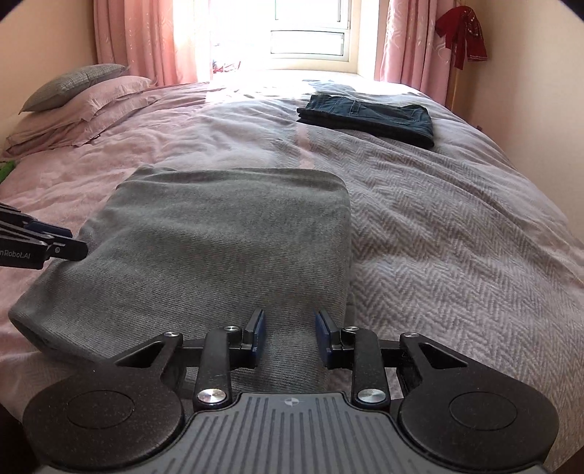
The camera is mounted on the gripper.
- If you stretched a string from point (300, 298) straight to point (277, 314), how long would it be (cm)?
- Looks like 1.6 centimeters.
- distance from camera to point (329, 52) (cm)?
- That's 212.2 centimeters.
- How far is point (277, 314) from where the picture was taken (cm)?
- Close to 13.8 centimeters.
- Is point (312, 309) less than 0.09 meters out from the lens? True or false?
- False
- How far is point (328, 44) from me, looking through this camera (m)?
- It's about 2.068 meters away.
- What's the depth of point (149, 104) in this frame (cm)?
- The depth is 88.0 centimeters.
